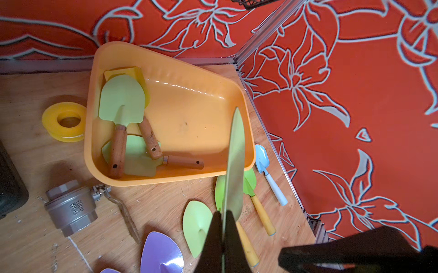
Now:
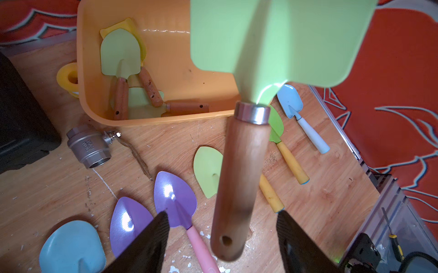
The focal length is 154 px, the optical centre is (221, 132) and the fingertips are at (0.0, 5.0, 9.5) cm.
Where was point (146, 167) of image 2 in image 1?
[135, 227]
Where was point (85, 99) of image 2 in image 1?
[90, 155]
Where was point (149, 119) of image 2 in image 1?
[151, 179]
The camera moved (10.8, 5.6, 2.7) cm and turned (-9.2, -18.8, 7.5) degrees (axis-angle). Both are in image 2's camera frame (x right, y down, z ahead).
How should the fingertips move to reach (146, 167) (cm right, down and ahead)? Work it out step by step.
Match in image 1: (135, 227)
Lens distortion: small
With the camera's turn undone = (135, 227) rotated by (9.2, 18.8, -7.5) degrees = (206, 194)
Parallax in x = 206 − 146 = 60 px
Pixels from centre = 206 − 221 = -15 px
Depth = (focal length × move right − pixels from centre × move ahead) ÷ parallax = (154 × 10.8 − (-15) × 2.7) ÷ 60 = (1663.2 − (-40.5)) ÷ 60 = 1703.7 ÷ 60 = 28.4 cm
Right of the camera ≈ -13.8 cm
Down from the camera ≈ 6.2 cm
From the fingertips = (right, down, depth) − fingertips = (-13.8, 6.2, 28.4) − (0.0, 5.0, 9.5) = (-13.8, 1.2, 18.9) cm
Is that point where the fingertips would close? no
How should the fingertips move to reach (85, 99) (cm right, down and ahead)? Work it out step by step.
Match in image 1: (90, 155)
Lens distortion: small
With the camera's turn undone = (90, 155) rotated by (9.2, 18.8, -7.5) degrees = (163, 139)
Parallax in x = 163 − 85 = 78 px
Pixels from centre = 163 − 221 = -58 px
Depth = (focal length × move right − pixels from centre × move ahead) ÷ parallax = (154 × 10.8 − (-58) × 2.7) ÷ 78 = (1663.2 − (-156.6)) ÷ 78 = 1819.8 ÷ 78 = 23.3 cm
Right of the camera ≈ -20.8 cm
Down from the camera ≈ -4.6 cm
From the fingertips = (right, down, depth) − fingertips = (-20.8, -4.6, 23.3) − (0.0, 5.0, 9.5) = (-20.8, -9.6, 13.8) cm
Is that point where the fingertips would close? no
